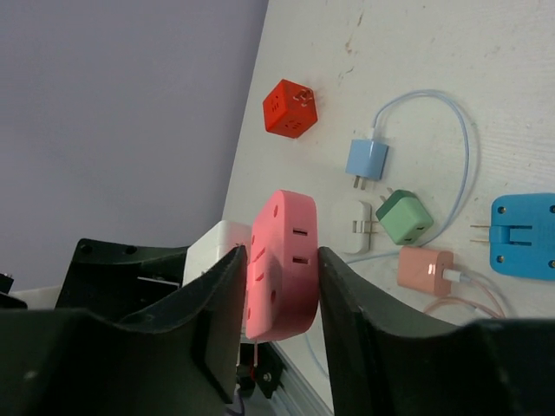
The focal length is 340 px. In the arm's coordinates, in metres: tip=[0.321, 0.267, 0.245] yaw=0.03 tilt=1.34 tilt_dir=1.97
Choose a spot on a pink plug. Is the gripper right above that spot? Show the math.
Pink plug: at (282, 275)
Where the gripper would land: (281, 254)
Error right in the image ≈ 0.011 m
Error up in the image ≈ -0.010 m
Image right, in the arm's axes = (cos(yaw), sin(yaw)) = (cos(0.03), sin(0.03)) = (1.000, 0.030)
Image up, in the arm's axes = (-sin(yaw), cos(yaw)) = (-0.030, 1.000)
Move = error right * image right + error up * image up = 0.011 * (1.000, 0.030) + (-0.010) * (-0.030, 1.000) = (0.011, -0.010) m
Target = tip + move = (0.321, 0.267) + (0.011, -0.010) = (0.332, 0.257) m
Length of the move = sqrt(0.011^2 + (-0.010)^2) = 0.015 m
Lined up (within 0.02 m)? 0.015 < 0.02, so yes
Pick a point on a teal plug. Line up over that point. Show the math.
Teal plug: at (403, 217)
Where the gripper would land: (281, 254)
Error right in the image ≈ -0.085 m (measured parallel to the ground, though from here the point appears right of the landing spot)
Error up in the image ≈ 0.062 m
Image right, in the arm's axes = (cos(yaw), sin(yaw)) = (cos(0.03), sin(0.03)) = (1.000, 0.030)
Image up, in the arm's axes = (-sin(yaw), cos(yaw)) = (-0.030, 1.000)
Move = error right * image right + error up * image up = -0.085 * (1.000, 0.030) + 0.062 * (-0.030, 1.000) = (-0.087, 0.059) m
Target = tip + move = (0.321, 0.267) + (-0.087, 0.059) = (0.234, 0.326) m
Length of the move = sqrt((-0.087)^2 + 0.059^2) = 0.105 m
Lined up already (within 0.02 m)? 0.105 >= 0.02, so no
